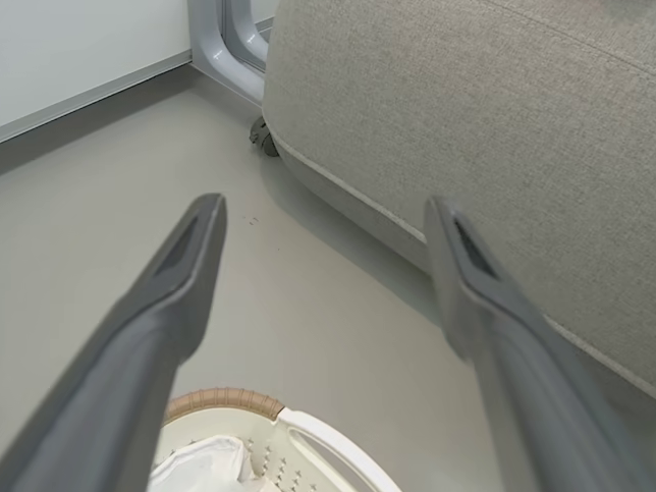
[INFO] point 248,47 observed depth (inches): 29.1
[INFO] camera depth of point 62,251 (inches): 22.0
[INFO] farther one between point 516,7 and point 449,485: point 449,485
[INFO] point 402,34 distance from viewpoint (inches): 15.6
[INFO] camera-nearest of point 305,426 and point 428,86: point 305,426
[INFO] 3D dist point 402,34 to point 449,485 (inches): 15.8
